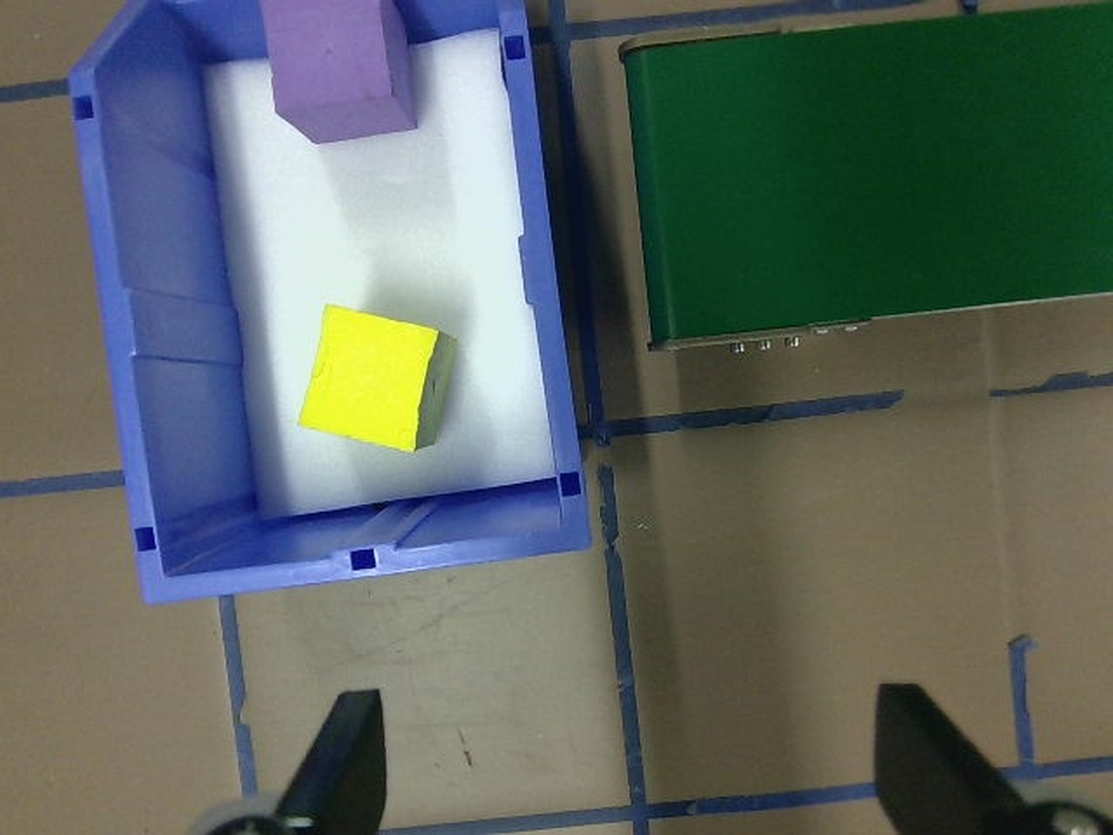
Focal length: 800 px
please estimate depth for the yellow block seen at [374, 376]
Use cm. Just the number.

40.0

width of the yellow block seen at [374, 376] in cm? Just the number.

5.7

what depth is the purple block seen at [334, 72] at
Use cm. Just the number.

39.7

